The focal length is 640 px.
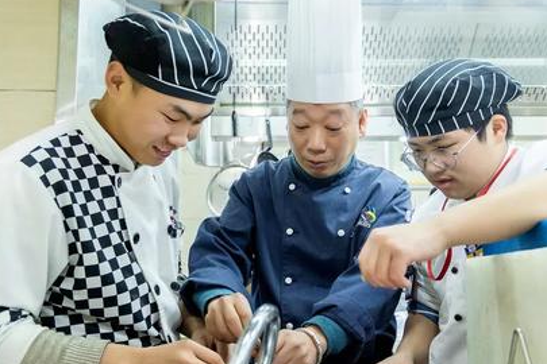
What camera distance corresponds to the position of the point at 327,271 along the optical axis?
1548 millimetres

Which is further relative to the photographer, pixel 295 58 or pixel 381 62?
pixel 381 62

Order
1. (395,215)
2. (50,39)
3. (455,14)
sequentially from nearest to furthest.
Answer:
(395,215), (50,39), (455,14)

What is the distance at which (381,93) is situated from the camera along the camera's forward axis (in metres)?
2.46

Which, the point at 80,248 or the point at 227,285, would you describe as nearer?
the point at 80,248

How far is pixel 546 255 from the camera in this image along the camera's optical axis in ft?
2.68

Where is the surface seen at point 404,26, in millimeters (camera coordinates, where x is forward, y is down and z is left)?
(2345, -575, -484)

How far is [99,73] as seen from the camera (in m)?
2.10

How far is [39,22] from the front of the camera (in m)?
1.90

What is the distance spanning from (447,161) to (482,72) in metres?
0.22

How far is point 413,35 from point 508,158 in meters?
1.04

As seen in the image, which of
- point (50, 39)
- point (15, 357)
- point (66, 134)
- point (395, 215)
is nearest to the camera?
point (15, 357)

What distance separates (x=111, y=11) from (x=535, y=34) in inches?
61.0

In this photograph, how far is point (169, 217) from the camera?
1.53m

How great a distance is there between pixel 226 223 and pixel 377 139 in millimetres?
1134

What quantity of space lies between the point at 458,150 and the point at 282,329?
0.56 m

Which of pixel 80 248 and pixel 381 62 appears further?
pixel 381 62

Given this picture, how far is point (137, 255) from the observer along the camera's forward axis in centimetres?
130

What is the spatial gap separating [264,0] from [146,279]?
1.26 metres

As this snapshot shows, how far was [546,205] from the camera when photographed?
0.93 m

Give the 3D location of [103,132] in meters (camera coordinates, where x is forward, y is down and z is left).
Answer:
(1.32, -0.10, 0.35)

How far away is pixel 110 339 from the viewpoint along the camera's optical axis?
1.23 m

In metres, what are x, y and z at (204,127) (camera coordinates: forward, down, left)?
(2.52, -0.22, 0.27)
